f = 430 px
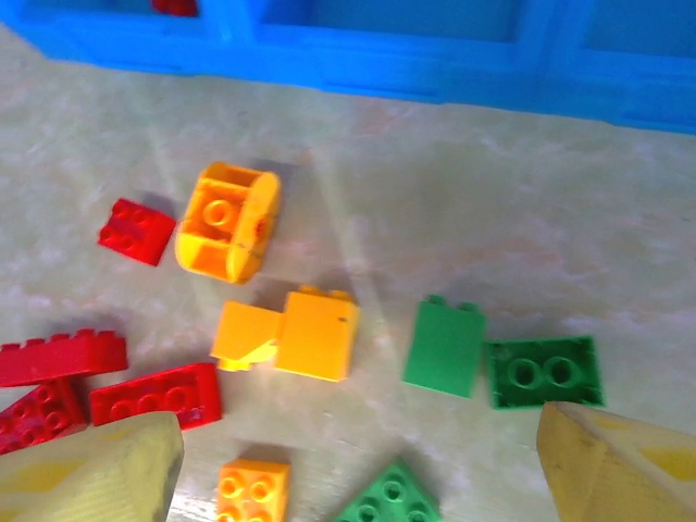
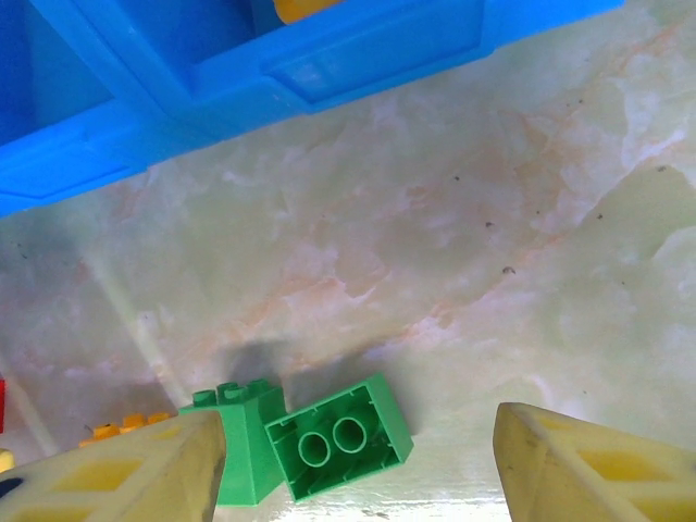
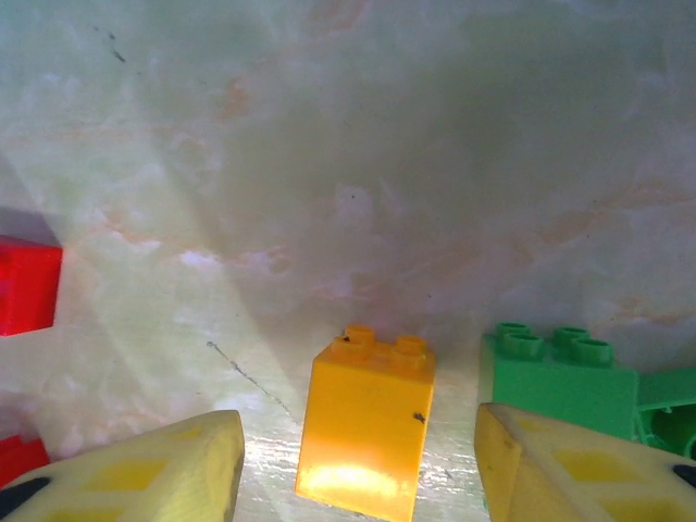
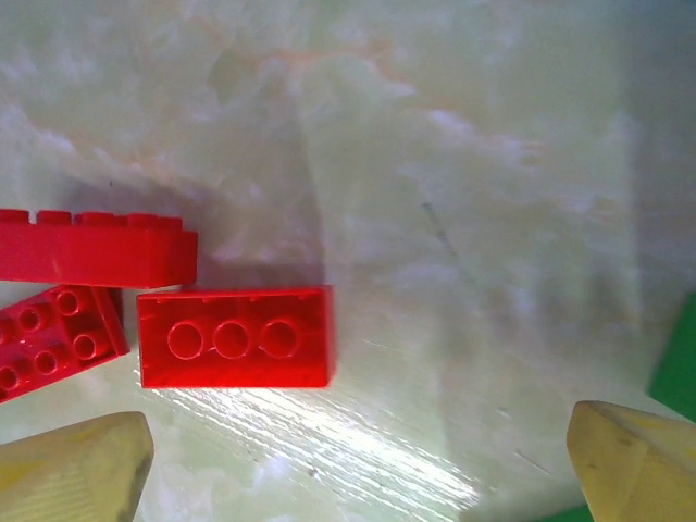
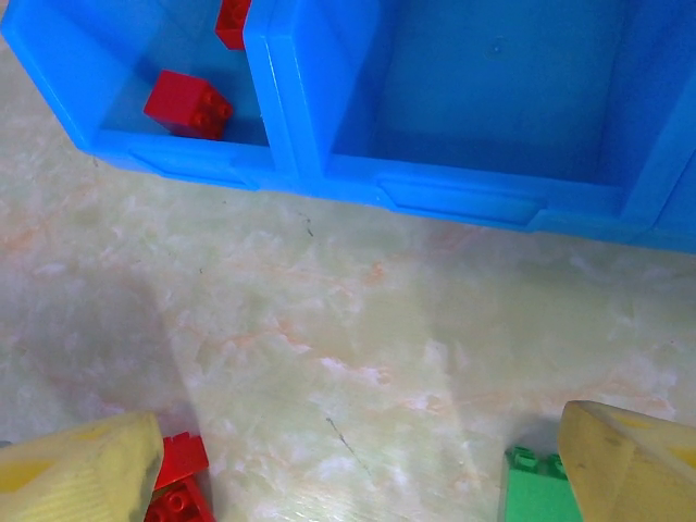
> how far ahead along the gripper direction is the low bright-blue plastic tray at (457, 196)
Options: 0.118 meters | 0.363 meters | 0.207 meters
0.118 meters
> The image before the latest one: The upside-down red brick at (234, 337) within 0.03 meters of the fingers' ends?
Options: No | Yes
No
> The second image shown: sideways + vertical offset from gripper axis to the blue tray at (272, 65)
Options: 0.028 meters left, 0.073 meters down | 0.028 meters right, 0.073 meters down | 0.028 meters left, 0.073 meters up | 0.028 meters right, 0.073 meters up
0.028 meters left, 0.073 meters up
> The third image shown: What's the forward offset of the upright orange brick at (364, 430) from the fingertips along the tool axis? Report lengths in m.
0.011 meters
